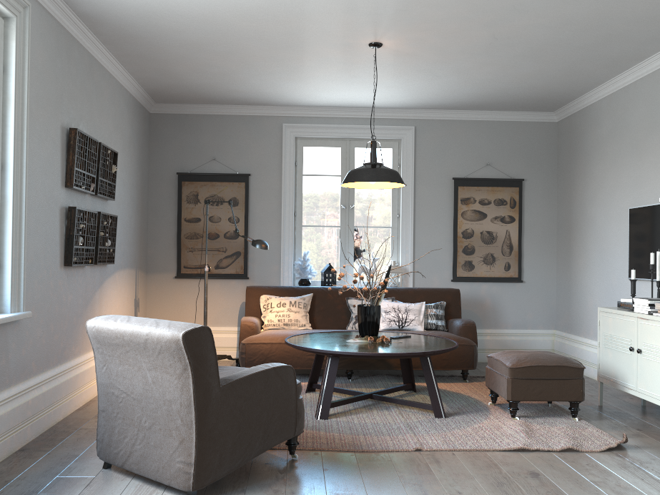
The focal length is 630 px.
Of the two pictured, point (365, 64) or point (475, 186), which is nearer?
point (365, 64)

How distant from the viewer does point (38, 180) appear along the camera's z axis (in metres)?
3.91

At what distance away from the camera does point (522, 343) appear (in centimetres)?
695

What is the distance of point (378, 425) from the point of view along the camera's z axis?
13.7 ft

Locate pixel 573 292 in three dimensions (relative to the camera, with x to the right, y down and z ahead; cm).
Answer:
(252, 46, 658)

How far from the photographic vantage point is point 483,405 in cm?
481

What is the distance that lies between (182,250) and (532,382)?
12.9ft

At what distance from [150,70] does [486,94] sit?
10.5 feet

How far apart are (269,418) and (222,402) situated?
1.15 ft

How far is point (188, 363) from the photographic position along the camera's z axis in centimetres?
280

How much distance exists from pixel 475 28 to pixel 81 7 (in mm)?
2681

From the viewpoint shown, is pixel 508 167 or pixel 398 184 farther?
pixel 508 167

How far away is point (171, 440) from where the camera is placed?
2917mm

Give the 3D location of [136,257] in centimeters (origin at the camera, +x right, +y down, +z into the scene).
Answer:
(-194, 10, 634)

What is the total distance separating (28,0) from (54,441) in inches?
103

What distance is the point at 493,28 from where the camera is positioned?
177 inches

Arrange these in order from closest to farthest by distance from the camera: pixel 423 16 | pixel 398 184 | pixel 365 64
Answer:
1. pixel 423 16
2. pixel 398 184
3. pixel 365 64

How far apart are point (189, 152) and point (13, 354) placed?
3653 mm

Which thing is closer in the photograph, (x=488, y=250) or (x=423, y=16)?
(x=423, y=16)

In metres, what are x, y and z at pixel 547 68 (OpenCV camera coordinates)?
(1.84, -1.51, 5.40)

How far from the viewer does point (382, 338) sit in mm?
4670

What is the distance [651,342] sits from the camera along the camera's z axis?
4.20 m

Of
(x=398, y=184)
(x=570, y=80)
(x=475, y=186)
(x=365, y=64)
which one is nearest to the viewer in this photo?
(x=398, y=184)
